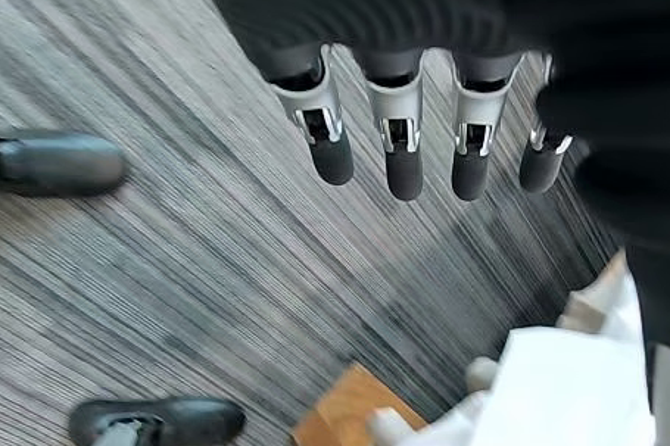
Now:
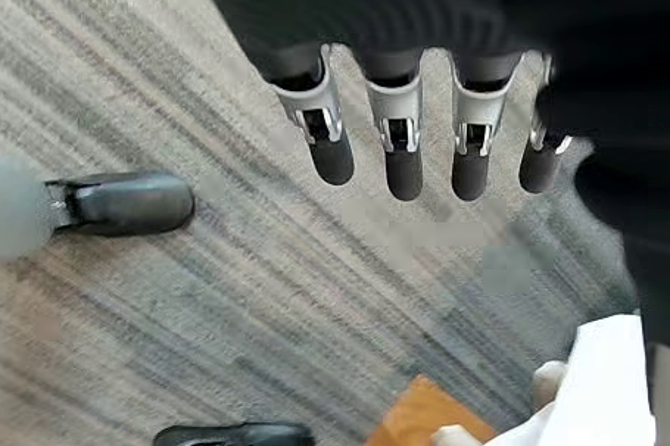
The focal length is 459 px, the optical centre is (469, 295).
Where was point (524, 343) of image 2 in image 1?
[459, 339]
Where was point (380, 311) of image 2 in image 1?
[320, 297]
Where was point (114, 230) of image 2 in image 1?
[34, 190]
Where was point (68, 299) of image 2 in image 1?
out of view
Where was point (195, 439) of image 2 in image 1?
[117, 414]
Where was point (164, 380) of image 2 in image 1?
[83, 352]
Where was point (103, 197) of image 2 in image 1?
[24, 154]
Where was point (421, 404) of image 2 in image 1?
[357, 391]
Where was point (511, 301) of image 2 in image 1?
[451, 295]
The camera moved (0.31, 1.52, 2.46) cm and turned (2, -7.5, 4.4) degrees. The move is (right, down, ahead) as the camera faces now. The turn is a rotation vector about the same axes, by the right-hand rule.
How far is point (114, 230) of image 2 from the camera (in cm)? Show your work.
Same point in image 1: (34, 190)
Lens distortion: small
Corrected for the turn = (34, 190) rotated by (-2, 7.5, -4.4) degrees = (133, 244)
Disparity in x = 133 - 114 = 19 px
Pixels from centre = 133 - 469 = -336 px
Depth = (focal length * move right - pixels from centre * move ahead) / disparity = (459 * 0.31 - (-336) * 2.46) / 19 = (142.29 - (-826.56)) / 19 = 968.85 / 19 = 51.0 cm
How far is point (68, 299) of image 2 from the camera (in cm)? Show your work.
Same point in image 1: out of view, so can't triangulate
Depth ≈ 52.2 cm
